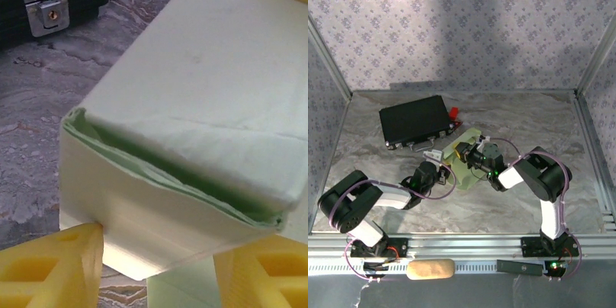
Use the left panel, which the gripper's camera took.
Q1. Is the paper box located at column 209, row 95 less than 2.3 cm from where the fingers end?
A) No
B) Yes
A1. A

